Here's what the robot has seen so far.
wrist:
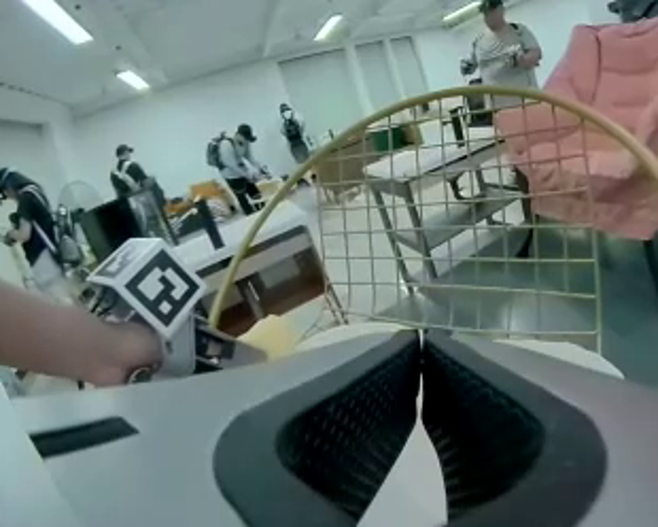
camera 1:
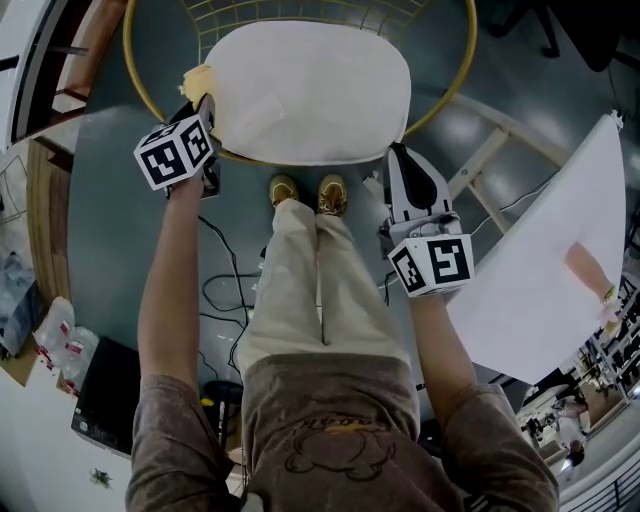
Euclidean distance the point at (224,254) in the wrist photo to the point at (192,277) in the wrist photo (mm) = 791
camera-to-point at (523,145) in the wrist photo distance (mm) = 861
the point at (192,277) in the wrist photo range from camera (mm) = 317
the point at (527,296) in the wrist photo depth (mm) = 979
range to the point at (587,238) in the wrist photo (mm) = 1053
